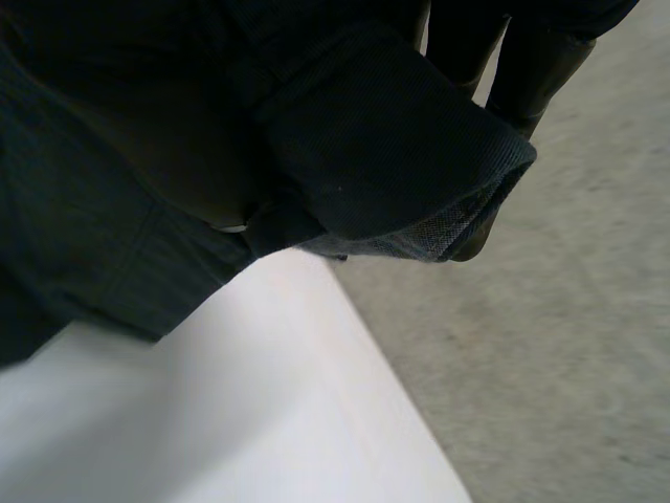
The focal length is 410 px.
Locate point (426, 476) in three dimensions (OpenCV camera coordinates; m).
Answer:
(0.124, 0.298, 0.536)

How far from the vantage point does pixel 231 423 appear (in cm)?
34.0

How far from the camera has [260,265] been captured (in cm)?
51.3

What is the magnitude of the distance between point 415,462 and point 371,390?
0.348 ft

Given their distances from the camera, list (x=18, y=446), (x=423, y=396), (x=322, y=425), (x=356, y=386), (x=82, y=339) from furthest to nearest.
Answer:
(x=423, y=396) > (x=356, y=386) > (x=322, y=425) > (x=82, y=339) > (x=18, y=446)

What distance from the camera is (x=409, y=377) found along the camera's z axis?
63.1cm

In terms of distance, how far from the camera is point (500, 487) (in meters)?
0.582

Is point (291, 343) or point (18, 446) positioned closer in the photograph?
point (18, 446)

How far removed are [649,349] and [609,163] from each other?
0.764ft

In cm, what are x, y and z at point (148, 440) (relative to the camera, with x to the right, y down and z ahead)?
(-12.4, 13.0, 27.7)

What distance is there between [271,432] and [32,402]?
7.55 inches

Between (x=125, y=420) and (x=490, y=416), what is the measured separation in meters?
0.494

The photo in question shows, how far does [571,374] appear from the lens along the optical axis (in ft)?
1.764

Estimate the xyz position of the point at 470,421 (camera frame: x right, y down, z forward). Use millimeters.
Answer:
(202, 252, 596)

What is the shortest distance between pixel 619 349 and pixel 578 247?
5.35 inches

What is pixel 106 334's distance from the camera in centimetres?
29.8

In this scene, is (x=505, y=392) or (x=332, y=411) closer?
(x=332, y=411)

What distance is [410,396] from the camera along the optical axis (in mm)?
631

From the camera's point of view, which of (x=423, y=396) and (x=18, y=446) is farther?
(x=423, y=396)

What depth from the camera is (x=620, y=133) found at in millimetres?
502

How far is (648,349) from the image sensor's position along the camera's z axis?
501 millimetres

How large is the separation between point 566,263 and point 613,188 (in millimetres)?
108

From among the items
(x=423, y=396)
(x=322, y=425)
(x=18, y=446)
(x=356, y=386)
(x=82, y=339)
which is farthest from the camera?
(x=423, y=396)
